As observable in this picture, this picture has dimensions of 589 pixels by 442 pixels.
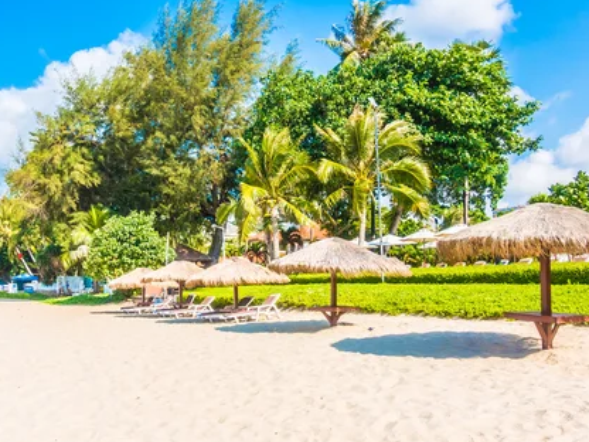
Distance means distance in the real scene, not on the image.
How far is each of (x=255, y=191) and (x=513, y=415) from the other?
20106 mm

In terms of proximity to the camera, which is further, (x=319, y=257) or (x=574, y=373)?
(x=319, y=257)

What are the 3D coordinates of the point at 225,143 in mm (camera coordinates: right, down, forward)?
(-3797, -4255, 32143)

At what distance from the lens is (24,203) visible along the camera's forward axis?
31594 millimetres

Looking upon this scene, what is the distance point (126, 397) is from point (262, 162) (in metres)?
19.3

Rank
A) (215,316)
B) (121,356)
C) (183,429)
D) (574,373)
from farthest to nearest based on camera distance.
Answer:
1. (215,316)
2. (121,356)
3. (574,373)
4. (183,429)

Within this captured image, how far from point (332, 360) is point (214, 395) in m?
2.38

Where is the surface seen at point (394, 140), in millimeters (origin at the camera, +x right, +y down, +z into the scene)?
(4021, -3249, 24237)

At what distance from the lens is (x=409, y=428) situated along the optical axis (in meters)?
5.61

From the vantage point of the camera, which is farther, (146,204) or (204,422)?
(146,204)

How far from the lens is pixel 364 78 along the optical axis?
27075 mm

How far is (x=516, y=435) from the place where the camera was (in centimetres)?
526

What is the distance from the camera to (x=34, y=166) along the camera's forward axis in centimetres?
3168

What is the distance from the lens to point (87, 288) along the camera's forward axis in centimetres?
4082

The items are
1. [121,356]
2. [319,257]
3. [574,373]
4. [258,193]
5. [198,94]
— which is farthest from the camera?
[198,94]

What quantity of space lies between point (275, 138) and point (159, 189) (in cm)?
904

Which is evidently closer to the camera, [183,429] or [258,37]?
[183,429]

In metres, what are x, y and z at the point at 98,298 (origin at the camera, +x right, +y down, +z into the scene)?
(-10.50, 4.13, 30.65)

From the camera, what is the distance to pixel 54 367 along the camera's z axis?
998 centimetres

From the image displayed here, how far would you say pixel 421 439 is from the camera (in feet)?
17.5

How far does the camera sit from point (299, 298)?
1808 centimetres

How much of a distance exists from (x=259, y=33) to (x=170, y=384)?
27759 millimetres

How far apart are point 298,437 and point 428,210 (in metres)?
20.1
